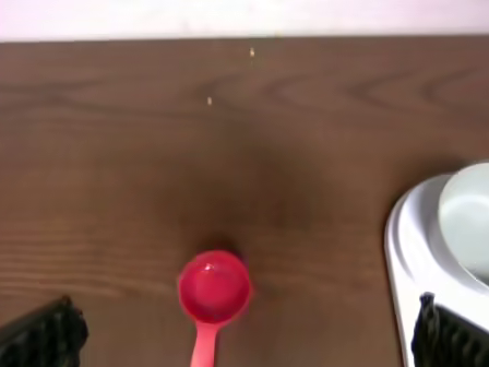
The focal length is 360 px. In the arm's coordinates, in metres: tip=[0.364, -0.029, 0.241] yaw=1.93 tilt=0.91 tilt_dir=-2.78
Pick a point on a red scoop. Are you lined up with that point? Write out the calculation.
Red scoop: pixel (214, 294)
Where the gripper would land if lowered vertically: (249, 356)
Error right in the picture: about -0.033 m
Error up in the picture: about 0.053 m
Picture right, in the arm's axes = (cos(yaw), sin(yaw)) = (cos(1.93), sin(1.93)) = (-0.352, 0.936)
Picture up, in the arm's axes = (-sin(yaw), cos(yaw)) = (-0.936, -0.352)
Move = error right * picture right + error up * picture up = -0.033 * (-0.352, 0.936) + 0.053 * (-0.936, -0.352) = (-0.038, -0.050) m
Goal = tip + move = (0.364, -0.029) + (-0.038, -0.050) = (0.326, -0.079) m
Distance to move = sqrt((-0.038)^2 + (-0.050)^2) = 0.063 m
Lined up (within 0.02 m)? 0.063 >= 0.02, so no
